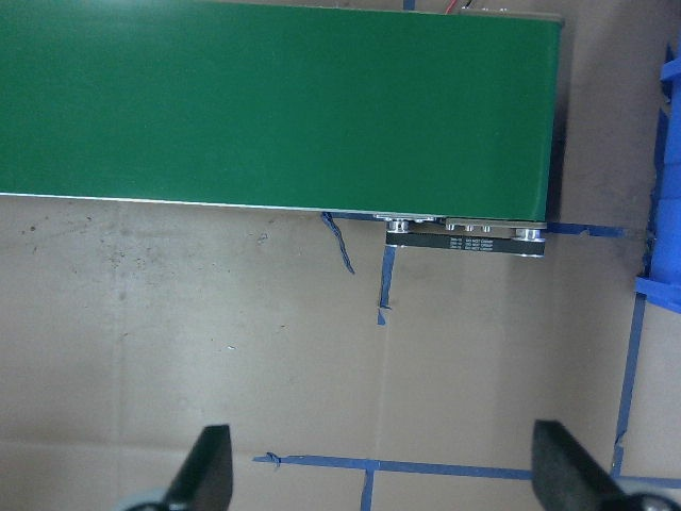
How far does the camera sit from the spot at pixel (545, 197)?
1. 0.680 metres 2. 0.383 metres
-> 2
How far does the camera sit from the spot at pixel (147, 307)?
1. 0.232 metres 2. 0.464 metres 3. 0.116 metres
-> 2
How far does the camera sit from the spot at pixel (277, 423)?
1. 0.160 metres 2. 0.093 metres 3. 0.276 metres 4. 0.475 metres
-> 4
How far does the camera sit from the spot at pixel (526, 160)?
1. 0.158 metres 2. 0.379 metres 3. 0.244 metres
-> 2
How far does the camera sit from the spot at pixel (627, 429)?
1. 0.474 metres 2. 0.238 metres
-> 1
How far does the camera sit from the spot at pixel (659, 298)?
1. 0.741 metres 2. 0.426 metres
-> 2
